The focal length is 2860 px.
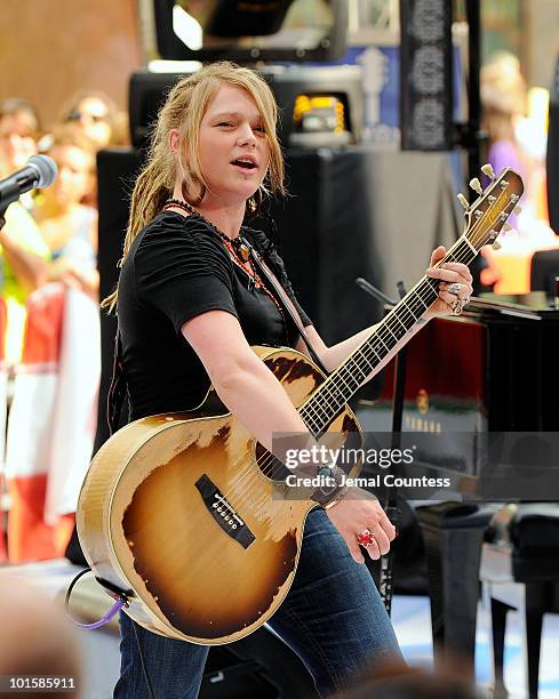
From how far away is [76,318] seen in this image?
38.9 feet

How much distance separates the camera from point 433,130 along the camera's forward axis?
10.2 meters

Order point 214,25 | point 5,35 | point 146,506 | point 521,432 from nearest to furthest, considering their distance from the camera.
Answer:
point 146,506 < point 521,432 < point 214,25 < point 5,35

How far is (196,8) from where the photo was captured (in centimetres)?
1034

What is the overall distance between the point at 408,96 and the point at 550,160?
2.19 metres

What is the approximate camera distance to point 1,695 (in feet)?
18.7

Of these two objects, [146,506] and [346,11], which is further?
[346,11]

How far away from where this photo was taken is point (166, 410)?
5.03m

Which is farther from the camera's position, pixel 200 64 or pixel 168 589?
pixel 200 64

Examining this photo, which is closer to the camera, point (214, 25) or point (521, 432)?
point (521, 432)

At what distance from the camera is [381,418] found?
7.73 metres

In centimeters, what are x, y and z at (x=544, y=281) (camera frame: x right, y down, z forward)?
(81, -21, 873)

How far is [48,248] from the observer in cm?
1218

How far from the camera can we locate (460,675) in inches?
146

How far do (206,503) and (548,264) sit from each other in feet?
13.0

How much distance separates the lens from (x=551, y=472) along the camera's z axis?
6832 millimetres

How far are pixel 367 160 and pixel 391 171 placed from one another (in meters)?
0.18

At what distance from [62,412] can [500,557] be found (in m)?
4.63

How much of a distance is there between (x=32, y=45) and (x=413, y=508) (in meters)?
13.4

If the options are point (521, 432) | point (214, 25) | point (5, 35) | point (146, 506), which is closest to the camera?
point (146, 506)

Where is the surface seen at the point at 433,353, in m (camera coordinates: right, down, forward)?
(0.39, 0.01, 7.30)

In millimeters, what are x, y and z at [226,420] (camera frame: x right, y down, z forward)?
(-92, 124, 4984)

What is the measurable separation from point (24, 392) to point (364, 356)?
6.58 m
